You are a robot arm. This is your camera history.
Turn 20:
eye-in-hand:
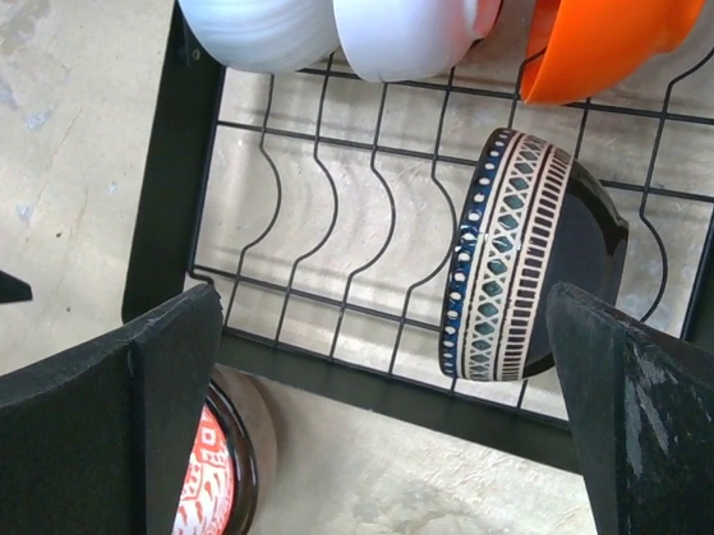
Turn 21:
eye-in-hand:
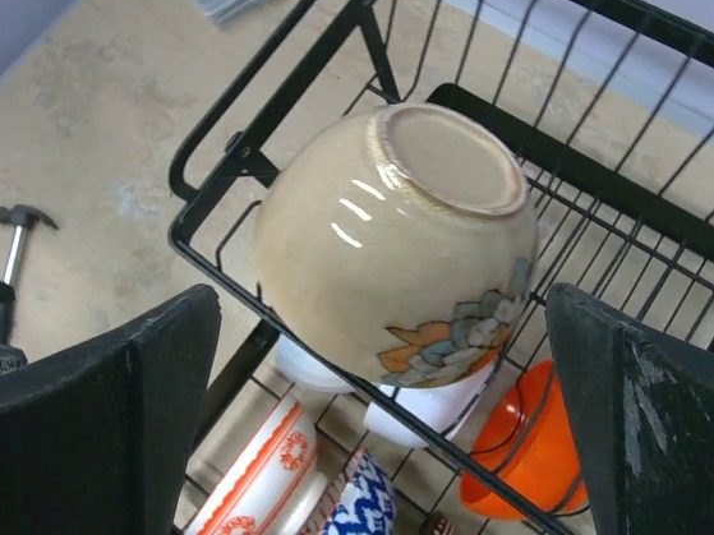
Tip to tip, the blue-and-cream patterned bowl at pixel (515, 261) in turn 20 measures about 95 mm.
